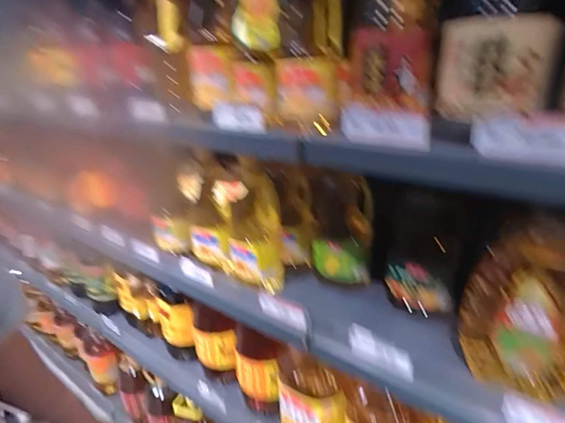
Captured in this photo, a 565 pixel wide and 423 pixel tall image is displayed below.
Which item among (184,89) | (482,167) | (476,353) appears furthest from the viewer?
(184,89)

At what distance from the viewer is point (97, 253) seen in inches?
46.77

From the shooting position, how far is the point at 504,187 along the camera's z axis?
0.370 meters

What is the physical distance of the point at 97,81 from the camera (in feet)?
2.843

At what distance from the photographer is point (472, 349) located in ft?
1.803

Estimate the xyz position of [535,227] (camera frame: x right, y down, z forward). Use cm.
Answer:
(31.6, 2.0, 45.4)

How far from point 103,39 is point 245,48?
441 mm

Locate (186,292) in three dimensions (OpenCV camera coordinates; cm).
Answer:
(-21.3, 17.8, 80.5)

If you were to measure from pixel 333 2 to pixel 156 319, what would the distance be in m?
0.992

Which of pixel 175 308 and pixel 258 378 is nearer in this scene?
pixel 258 378

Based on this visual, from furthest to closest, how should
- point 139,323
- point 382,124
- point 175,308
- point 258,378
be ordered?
point 139,323
point 175,308
point 258,378
point 382,124

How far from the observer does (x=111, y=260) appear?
1.125 m

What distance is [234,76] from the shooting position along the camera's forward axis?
0.596 m

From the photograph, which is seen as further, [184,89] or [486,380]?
[184,89]

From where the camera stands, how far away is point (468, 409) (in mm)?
496

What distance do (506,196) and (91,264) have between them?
124.6 cm

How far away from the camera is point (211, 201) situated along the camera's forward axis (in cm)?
76.0

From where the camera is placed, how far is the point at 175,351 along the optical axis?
111.9 centimetres

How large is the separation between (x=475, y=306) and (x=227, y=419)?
70.3cm

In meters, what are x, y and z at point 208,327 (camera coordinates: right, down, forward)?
(-0.198, 0.310, 0.968)

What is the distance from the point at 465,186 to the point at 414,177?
0.055 m

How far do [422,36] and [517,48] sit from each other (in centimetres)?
11.2
